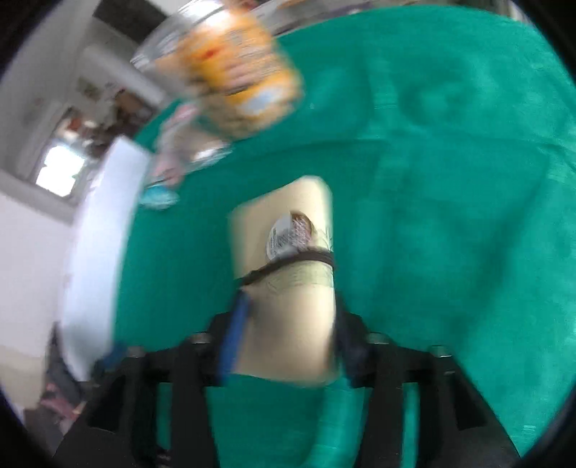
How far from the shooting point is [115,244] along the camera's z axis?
323mm

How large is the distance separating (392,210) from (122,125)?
4697 millimetres

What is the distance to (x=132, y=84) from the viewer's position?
254.4 cm

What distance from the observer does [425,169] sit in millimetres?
123

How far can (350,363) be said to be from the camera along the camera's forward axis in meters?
0.068

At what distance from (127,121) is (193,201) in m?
4.473

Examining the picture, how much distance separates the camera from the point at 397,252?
120mm

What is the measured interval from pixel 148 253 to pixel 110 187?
0.573 feet

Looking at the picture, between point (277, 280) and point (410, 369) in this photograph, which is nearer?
point (410, 369)

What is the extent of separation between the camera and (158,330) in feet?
0.720

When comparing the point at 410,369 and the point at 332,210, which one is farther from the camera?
the point at 332,210

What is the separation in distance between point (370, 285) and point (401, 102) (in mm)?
153

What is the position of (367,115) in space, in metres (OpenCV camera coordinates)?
(0.069, -0.104, 0.158)

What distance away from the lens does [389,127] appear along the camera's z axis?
0.145 metres

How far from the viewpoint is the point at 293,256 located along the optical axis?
105 millimetres

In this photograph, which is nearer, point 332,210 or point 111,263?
point 332,210

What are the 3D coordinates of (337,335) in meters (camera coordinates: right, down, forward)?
(0.022, 0.041, 0.087)

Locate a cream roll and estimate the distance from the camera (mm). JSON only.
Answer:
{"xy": [288, 273], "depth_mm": 104}
